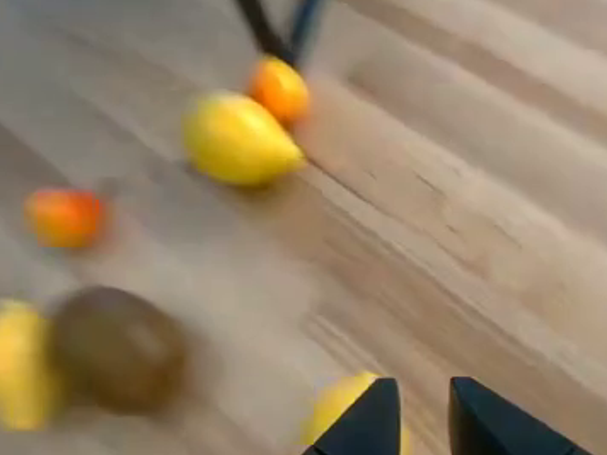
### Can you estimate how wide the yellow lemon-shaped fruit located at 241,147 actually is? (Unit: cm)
Best guess: 4.5cm.

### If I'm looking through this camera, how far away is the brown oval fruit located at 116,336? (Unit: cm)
23.7cm.

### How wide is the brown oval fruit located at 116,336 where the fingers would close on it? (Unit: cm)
About 6.5cm across.

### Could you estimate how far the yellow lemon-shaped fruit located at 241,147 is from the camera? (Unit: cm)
Close to 26.5cm.

